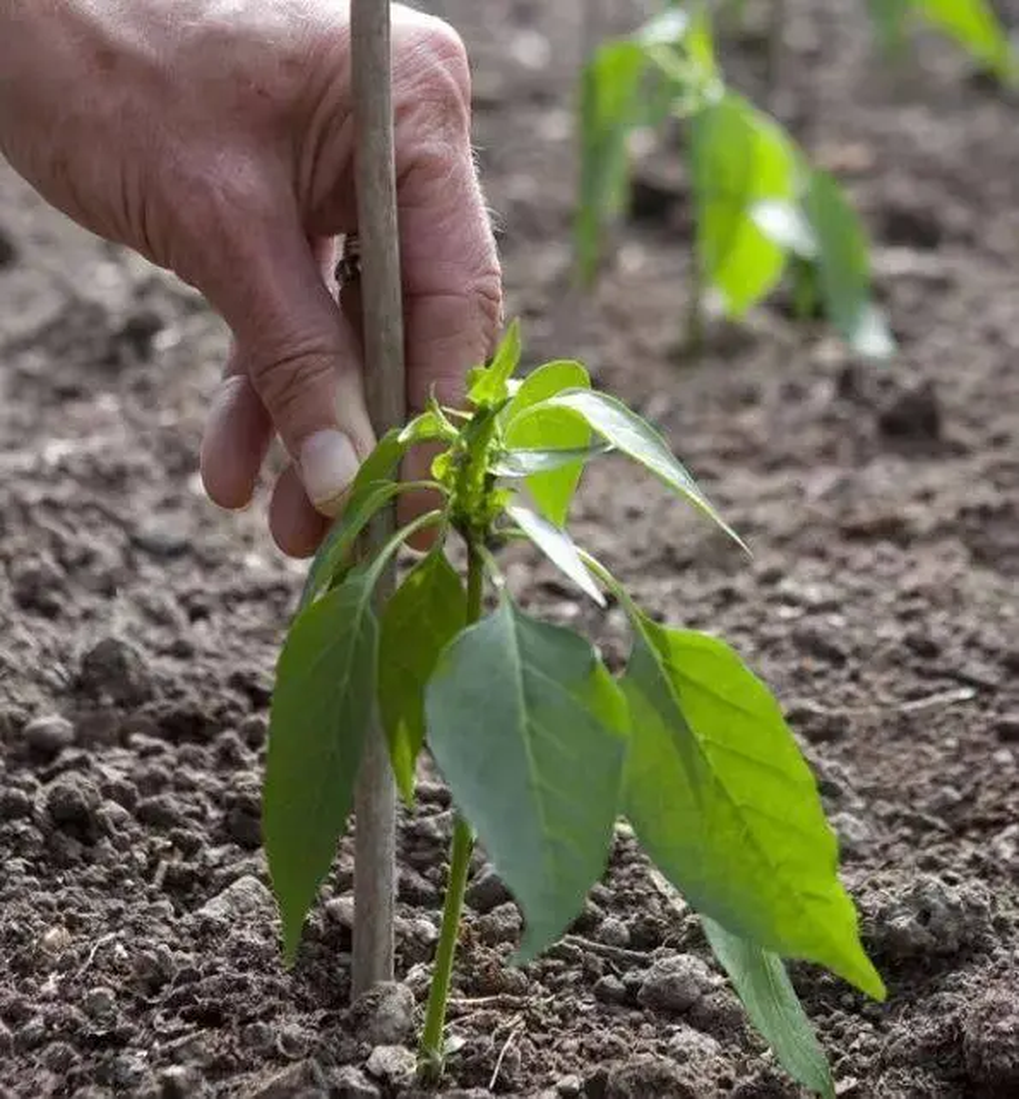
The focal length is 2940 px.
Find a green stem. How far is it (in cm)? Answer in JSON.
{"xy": [451, 889], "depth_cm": 66.0}
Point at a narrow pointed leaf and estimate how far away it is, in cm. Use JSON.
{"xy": [735, 803], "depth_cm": 61.3}
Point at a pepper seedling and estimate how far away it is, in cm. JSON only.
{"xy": [552, 714], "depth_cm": 58.5}
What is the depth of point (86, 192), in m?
0.745
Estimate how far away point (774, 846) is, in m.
0.612
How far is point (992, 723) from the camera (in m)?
0.879
